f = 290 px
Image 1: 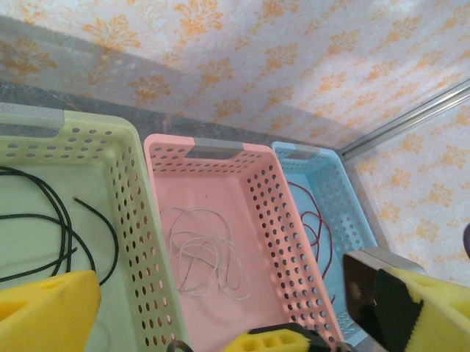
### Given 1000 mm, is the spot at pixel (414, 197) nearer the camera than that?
Yep.

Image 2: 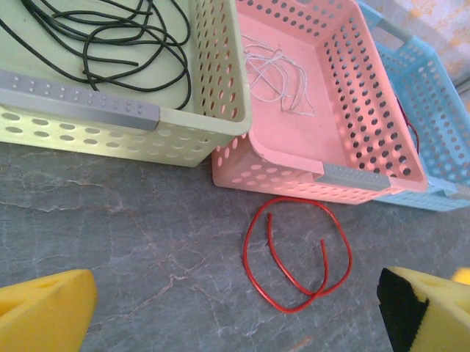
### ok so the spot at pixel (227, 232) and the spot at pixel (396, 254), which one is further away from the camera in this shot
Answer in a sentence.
It would be the spot at pixel (396, 254).

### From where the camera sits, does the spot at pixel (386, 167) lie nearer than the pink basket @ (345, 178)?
Nope.

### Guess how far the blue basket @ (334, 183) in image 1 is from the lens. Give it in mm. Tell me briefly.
575 mm.

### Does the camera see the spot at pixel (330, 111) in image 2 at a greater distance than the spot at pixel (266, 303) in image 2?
Yep.

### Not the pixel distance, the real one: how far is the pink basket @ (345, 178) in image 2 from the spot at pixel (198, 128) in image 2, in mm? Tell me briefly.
About 125 mm.

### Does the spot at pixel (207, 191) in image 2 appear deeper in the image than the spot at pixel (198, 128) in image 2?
Yep.

